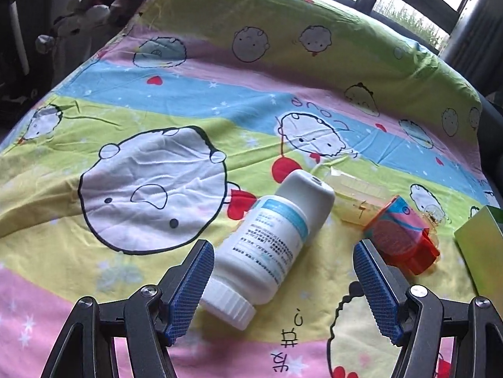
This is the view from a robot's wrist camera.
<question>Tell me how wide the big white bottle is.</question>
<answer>1.8 inches</answer>
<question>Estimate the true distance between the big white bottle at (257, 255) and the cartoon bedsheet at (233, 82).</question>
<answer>12.8 inches</answer>
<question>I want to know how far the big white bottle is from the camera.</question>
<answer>5.7 inches</answer>
